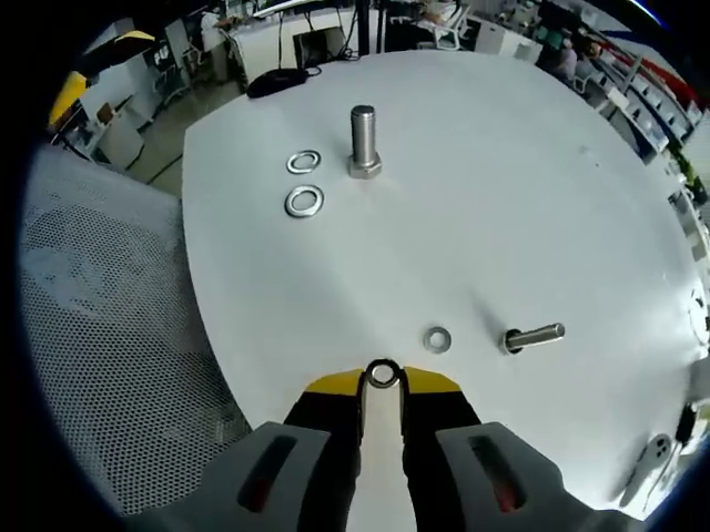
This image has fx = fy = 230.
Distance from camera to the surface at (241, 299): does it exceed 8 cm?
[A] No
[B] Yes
[B] Yes
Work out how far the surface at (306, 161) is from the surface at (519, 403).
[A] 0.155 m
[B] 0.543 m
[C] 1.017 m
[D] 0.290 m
[D] 0.290 m
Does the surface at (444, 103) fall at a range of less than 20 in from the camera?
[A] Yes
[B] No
[A] Yes
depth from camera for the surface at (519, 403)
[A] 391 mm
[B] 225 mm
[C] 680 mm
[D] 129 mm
[D] 129 mm
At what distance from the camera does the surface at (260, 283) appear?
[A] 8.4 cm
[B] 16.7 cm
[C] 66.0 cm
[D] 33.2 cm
[B] 16.7 cm
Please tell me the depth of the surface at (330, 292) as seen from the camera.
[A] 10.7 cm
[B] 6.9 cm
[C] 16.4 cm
[C] 16.4 cm
